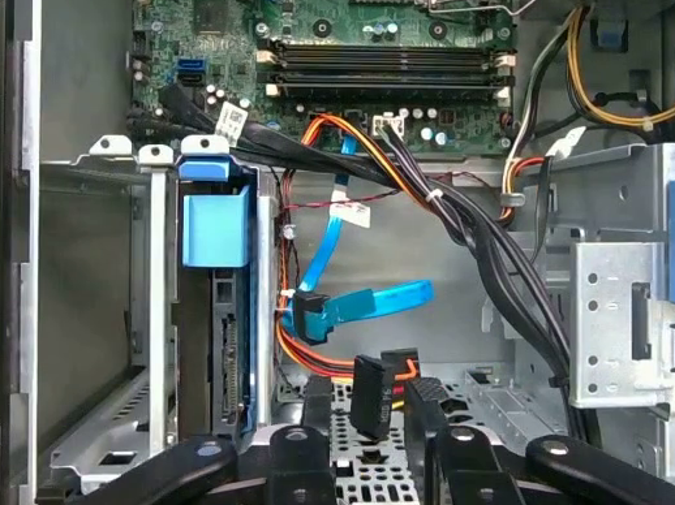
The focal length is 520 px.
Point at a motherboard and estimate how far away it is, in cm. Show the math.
Position in the image: (330, 27)
Edges: (135, 16), (514, 19)
Size in the image = sqrt((514 - 135)^2 + (19 - 16)^2) = 379 px
Physical size ≈ 24.3 cm
Distance = focal length * physical size / size in the image = 520 * 24.3 / 379 = 33.3 cm
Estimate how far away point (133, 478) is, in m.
0.10
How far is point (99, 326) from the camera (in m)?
0.28
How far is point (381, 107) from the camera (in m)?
0.33
